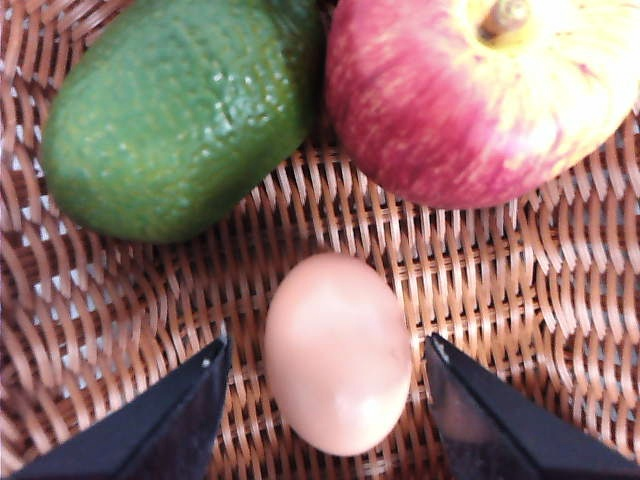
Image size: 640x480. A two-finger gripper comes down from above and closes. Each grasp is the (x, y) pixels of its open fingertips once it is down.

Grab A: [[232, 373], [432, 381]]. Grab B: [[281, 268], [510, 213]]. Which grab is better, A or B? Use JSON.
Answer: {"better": "A", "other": "finger_hits_object"}

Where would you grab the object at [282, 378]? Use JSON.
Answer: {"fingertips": [[237, 330], [433, 338]]}

